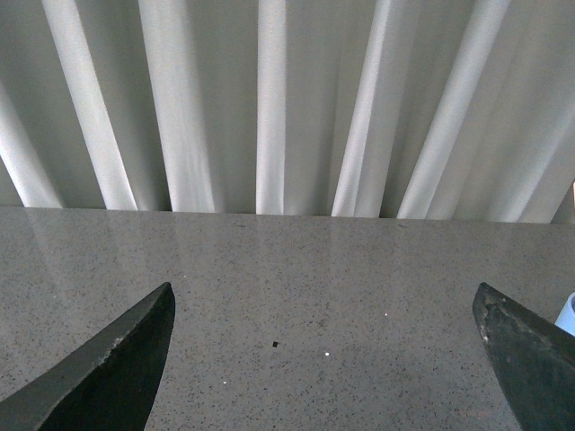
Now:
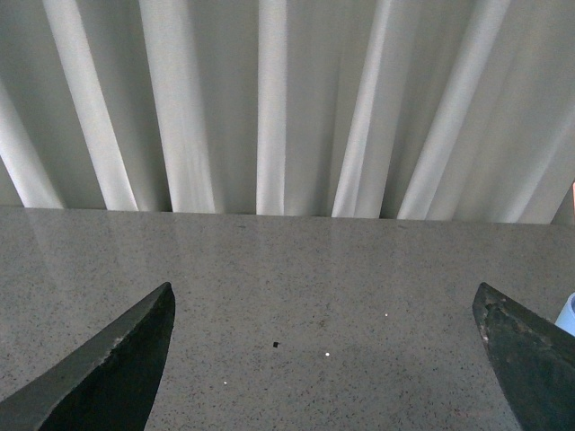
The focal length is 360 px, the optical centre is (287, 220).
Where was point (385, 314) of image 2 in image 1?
[385, 314]
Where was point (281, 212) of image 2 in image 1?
[281, 211]
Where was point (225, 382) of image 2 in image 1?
[224, 381]
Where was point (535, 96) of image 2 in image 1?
[535, 95]
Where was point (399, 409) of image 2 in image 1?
[399, 408]
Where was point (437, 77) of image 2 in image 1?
[436, 76]
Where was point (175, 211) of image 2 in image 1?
[175, 210]
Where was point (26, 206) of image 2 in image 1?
[26, 205]
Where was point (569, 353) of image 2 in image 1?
on the gripper
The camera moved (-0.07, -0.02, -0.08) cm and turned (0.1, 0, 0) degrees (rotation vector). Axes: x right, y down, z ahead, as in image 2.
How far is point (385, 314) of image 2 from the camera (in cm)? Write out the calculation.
In image 1: (385, 314)
Lens distortion: small
Without the rotation = (385, 314) rotated by (-0.1, 0, 0) degrees = (385, 315)
Parallax in y = 315 - 314 = 1 px, too small to triangulate
Estimated depth ~ 45.2 cm
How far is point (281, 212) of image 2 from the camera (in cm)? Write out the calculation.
In image 1: (281, 211)
Lens distortion: small
Without the rotation = (281, 211) rotated by (-0.1, 0, 0) degrees = (281, 212)
Parallax in x = 281 - 281 = 0 px, too small to triangulate
Estimated depth ~ 64.5 cm
